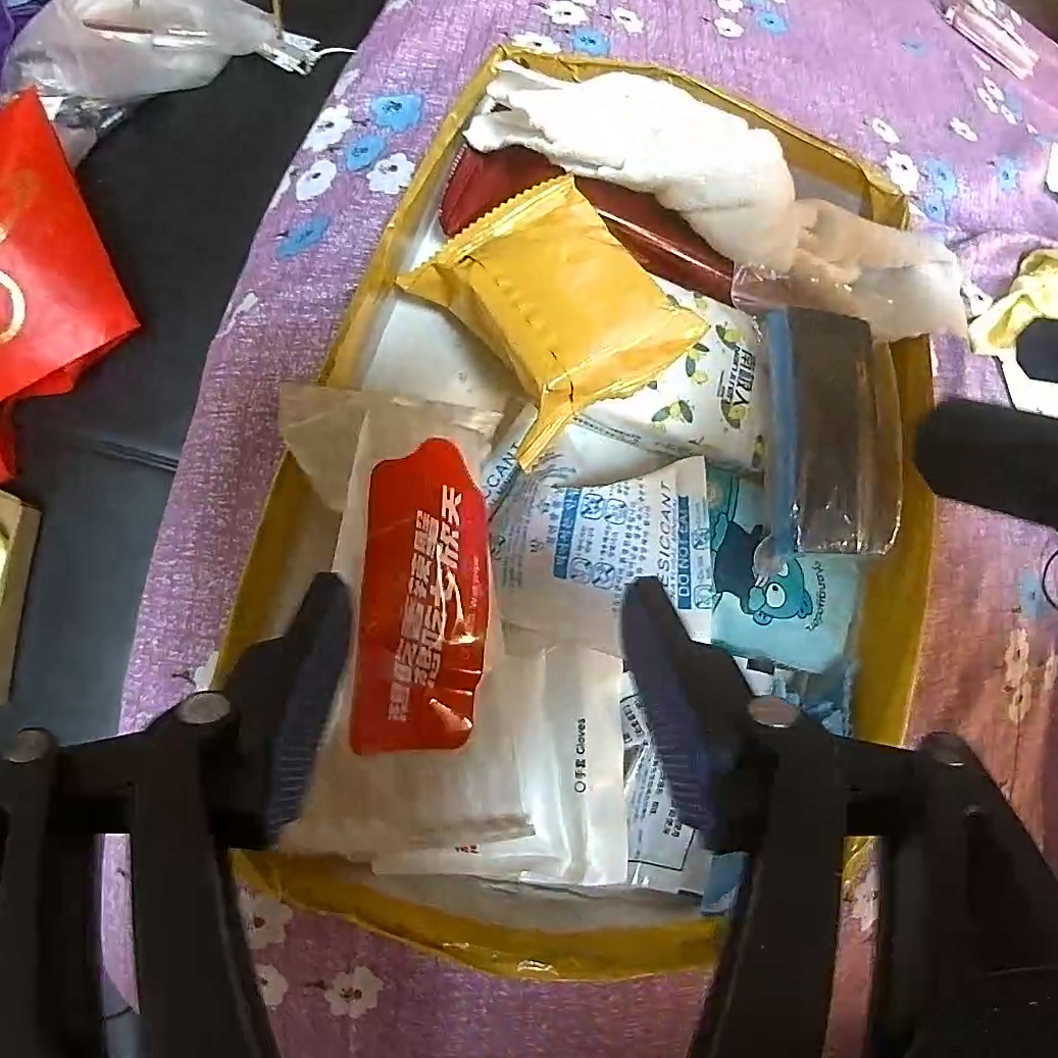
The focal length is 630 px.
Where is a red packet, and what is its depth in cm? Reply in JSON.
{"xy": [424, 590], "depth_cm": 14.3}
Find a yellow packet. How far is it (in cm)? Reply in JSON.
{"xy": [563, 296], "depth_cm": 16.4}
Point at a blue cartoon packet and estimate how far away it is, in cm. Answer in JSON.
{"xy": [777, 590], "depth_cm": 17.5}
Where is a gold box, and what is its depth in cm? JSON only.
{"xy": [544, 948], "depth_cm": 12.9}
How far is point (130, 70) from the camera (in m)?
0.553
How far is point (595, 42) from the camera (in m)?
0.264
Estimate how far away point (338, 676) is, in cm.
10.4
